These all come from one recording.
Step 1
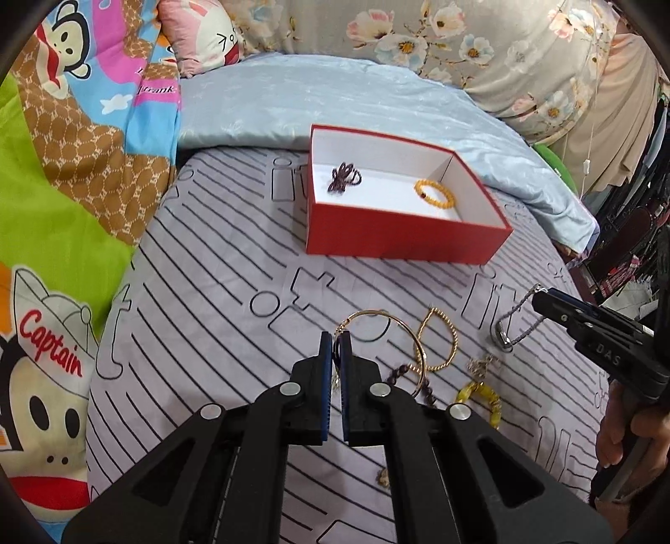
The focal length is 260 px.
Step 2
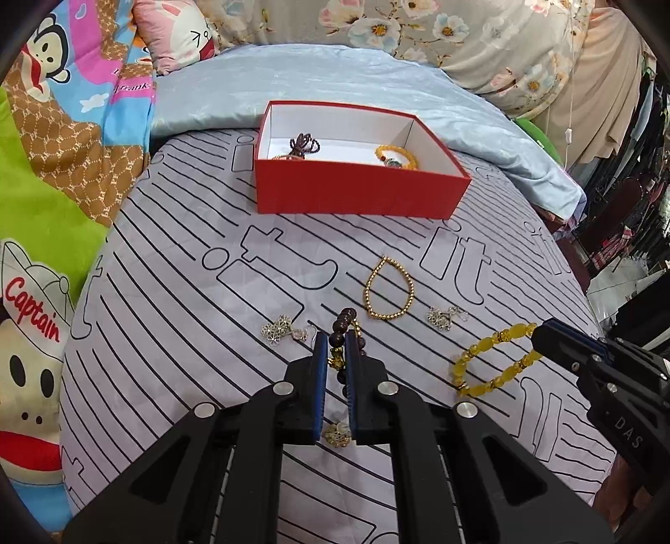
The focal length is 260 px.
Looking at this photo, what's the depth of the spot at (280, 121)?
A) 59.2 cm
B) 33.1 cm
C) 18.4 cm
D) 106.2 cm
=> B)
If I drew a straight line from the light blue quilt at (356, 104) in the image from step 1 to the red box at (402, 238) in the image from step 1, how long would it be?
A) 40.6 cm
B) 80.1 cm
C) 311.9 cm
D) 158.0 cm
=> A)
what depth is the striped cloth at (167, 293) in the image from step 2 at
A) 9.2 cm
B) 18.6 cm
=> B)
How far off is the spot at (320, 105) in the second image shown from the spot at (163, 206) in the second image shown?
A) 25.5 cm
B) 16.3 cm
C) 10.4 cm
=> A)
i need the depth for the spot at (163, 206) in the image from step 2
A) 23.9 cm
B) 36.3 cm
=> A)
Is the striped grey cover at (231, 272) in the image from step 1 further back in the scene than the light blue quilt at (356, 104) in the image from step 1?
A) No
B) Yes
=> A)
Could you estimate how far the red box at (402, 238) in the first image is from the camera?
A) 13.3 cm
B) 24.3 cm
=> B)
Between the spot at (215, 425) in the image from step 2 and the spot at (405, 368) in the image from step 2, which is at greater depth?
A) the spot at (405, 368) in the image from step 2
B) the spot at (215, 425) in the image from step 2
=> A)
